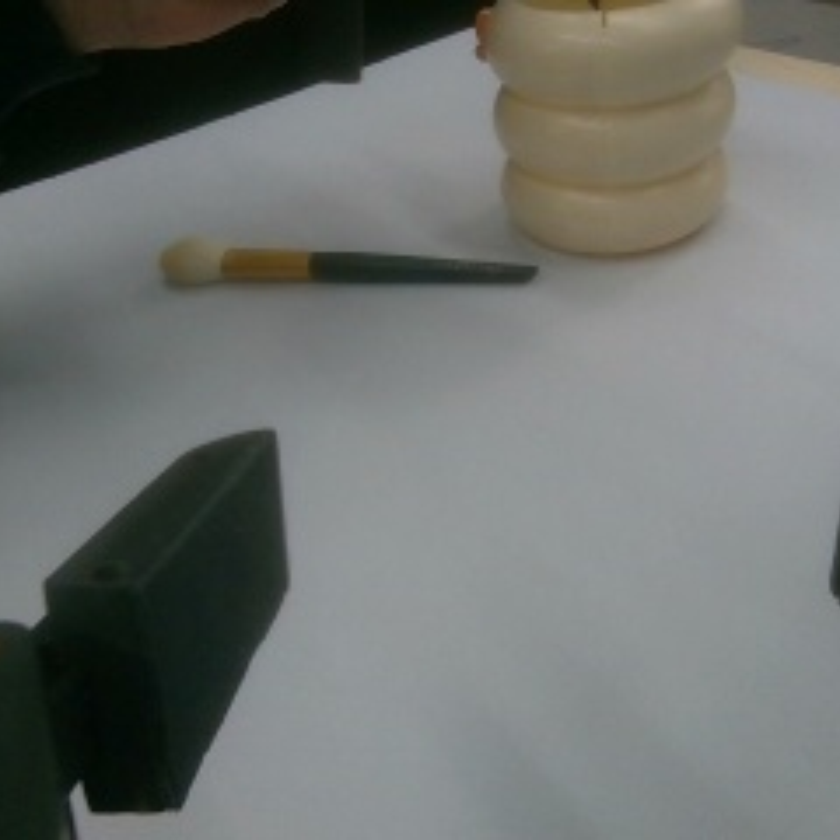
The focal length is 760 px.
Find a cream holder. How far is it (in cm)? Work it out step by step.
Pixel: (617, 103)
Edges: (498, 127), (726, 127)
Apparent span = 726 - 498 = 228 px
Real span ≈ 9.1 cm
Distance from the camera = focal length * real span / apparent span = 760 * 9.1 / 228 = 30.3 cm
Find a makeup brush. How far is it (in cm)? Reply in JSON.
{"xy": [197, 260], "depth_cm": 35.2}
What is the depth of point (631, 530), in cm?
22.4
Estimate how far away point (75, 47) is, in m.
0.260
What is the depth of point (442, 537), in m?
0.230
